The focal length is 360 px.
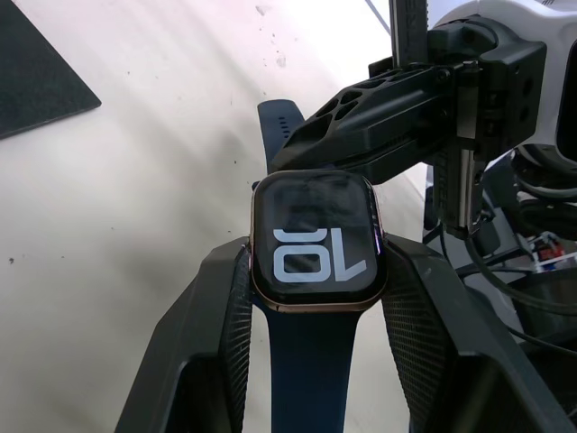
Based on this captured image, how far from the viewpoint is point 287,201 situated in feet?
0.326

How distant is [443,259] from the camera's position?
78 millimetres

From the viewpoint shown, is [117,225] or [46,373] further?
[117,225]

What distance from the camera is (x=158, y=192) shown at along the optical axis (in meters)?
0.174

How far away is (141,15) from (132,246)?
5.96 inches

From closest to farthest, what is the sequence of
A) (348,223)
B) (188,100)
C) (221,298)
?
1. (221,298)
2. (348,223)
3. (188,100)

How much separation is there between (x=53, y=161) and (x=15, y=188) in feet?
0.063

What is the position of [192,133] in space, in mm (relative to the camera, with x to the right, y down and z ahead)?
(-52, -46, 207)

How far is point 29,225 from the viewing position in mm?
131

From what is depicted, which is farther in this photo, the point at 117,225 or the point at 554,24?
the point at 117,225

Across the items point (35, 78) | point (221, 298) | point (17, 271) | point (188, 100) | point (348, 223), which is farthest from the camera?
point (188, 100)

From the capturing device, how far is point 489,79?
0.116 meters

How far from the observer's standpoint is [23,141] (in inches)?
5.58

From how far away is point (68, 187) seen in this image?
0.478ft

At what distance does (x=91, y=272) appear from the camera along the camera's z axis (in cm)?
13.8

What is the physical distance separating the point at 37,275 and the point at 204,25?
208mm

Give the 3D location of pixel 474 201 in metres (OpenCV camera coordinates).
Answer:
(0.078, -0.005, 0.141)

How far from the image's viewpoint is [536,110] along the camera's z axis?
129 millimetres

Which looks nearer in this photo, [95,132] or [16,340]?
[16,340]

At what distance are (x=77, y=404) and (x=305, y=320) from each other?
86 mm

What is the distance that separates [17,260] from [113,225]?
37mm

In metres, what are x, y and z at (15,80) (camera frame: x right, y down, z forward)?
(-0.111, -0.056, 0.148)

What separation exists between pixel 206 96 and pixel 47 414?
7.19 inches
